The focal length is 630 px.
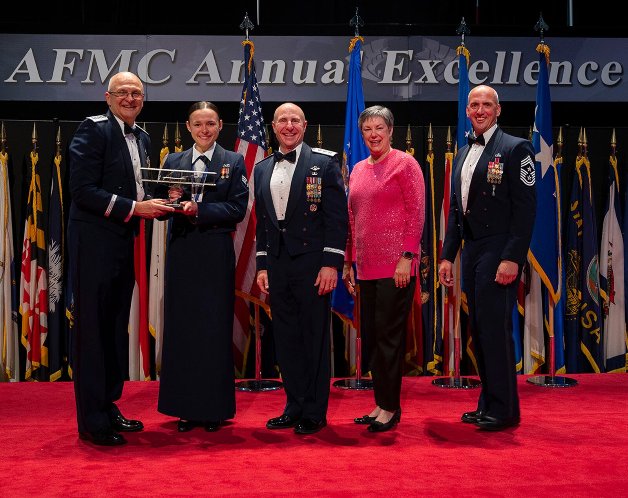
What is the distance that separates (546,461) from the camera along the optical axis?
8.45ft

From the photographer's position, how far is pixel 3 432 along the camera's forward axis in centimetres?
308

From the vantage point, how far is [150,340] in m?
4.88

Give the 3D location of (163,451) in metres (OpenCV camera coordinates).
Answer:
(-0.65, 0.88, 2.75)

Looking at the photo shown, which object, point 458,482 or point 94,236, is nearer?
point 458,482

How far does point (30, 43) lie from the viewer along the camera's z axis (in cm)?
502

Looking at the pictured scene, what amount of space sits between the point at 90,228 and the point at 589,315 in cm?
371

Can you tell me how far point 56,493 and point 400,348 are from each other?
1609 millimetres

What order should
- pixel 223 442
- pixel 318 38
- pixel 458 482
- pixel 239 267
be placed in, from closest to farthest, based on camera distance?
pixel 458 482, pixel 223 442, pixel 239 267, pixel 318 38

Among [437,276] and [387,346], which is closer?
[387,346]

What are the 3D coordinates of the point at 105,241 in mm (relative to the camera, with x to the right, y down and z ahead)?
(-963, -33, 2930)

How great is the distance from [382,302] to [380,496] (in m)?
1.05

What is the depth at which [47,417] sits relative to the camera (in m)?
3.39

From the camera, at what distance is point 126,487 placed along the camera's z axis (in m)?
2.29

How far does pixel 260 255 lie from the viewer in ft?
10.6

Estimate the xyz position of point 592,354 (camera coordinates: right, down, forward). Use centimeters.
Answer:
(212, 80, 484)

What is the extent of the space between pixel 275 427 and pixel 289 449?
1.11ft

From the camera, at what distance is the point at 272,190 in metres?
3.15

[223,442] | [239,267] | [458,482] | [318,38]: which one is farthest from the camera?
[318,38]

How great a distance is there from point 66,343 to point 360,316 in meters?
2.22

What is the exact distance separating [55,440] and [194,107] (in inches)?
67.3

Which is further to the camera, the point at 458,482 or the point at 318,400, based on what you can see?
the point at 318,400

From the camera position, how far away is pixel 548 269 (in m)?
4.31
